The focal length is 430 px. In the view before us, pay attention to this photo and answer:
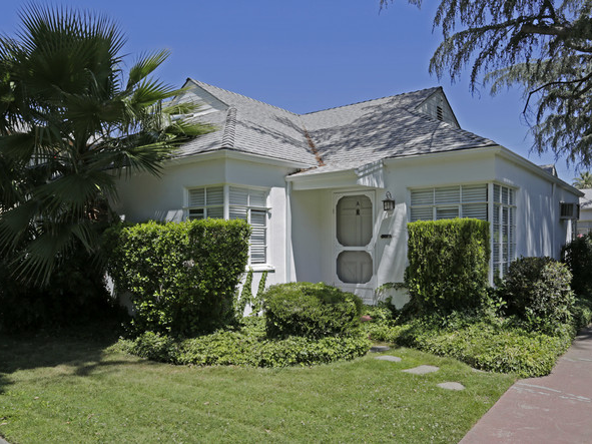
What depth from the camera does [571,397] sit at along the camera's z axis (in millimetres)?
5099

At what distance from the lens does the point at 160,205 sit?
10112mm

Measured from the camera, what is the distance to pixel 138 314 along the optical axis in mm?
7795

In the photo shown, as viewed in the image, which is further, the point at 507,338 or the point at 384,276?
the point at 384,276

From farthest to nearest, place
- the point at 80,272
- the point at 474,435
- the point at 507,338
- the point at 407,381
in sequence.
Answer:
the point at 80,272 > the point at 507,338 > the point at 407,381 > the point at 474,435

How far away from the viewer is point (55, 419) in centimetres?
454

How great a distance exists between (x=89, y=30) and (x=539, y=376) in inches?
367

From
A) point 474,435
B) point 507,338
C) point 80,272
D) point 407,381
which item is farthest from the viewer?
point 80,272

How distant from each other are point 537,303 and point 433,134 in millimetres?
4379

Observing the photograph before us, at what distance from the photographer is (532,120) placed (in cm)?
1095

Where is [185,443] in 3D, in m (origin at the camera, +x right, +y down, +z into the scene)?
(-1.00, 2.02, 3.95)

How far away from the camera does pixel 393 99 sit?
13972 mm

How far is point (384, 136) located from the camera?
36.9ft

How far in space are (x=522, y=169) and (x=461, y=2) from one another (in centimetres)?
415

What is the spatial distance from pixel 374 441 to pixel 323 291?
382cm

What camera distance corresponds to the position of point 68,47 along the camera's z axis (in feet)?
24.6

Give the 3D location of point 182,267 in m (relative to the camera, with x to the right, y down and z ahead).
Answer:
(-1.92, 0.77, 7.37)

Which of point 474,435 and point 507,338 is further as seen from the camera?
point 507,338

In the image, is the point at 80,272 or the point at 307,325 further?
the point at 80,272

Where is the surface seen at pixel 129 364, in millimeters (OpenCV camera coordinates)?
(-2579, 2208, 6743)

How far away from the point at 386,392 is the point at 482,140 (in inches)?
234

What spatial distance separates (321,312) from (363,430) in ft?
9.47

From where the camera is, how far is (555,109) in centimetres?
1271
